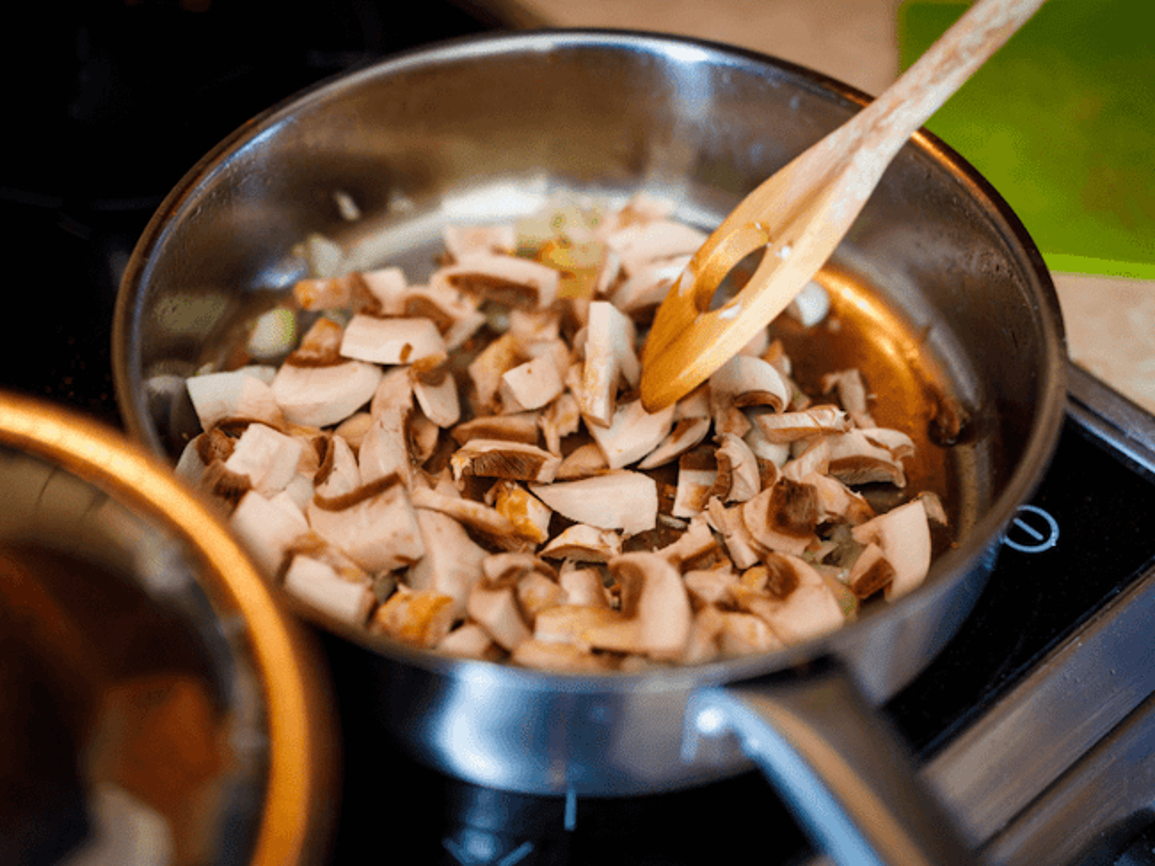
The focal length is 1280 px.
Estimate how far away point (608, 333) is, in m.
0.358
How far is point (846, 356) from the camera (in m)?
0.393
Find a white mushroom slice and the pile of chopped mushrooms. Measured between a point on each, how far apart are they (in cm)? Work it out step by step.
White mushroom slice: pixel (605, 500), depth ≈ 33.7 cm
Pile of chopped mushrooms: pixel (551, 457), depth ≈ 34.1 cm
Offset in the image plane ≈ 1.8 cm
Depth offset = 34.1 - 33.7 = 0.4 cm
Distance = sqrt(offset in the image plane^2 + depth offset^2) = sqrt(1.8^2 + 0.4^2) = 1.8 cm
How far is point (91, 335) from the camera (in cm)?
37.1
